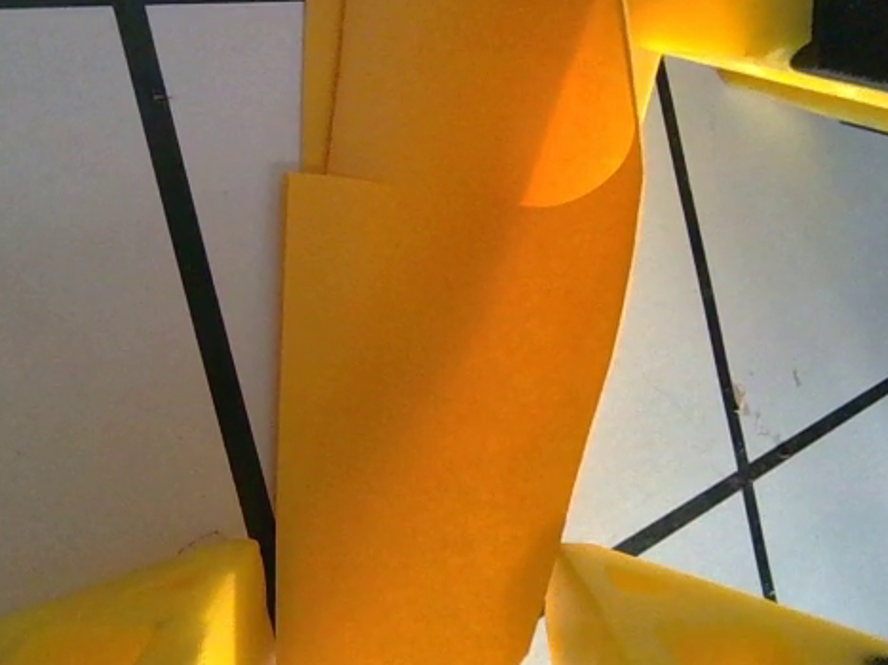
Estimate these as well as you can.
Q: How far would my fingertips travel in a straight line to get to the paper at pixel (453, 320)? Round it.
A: Approx. 4 centimetres.
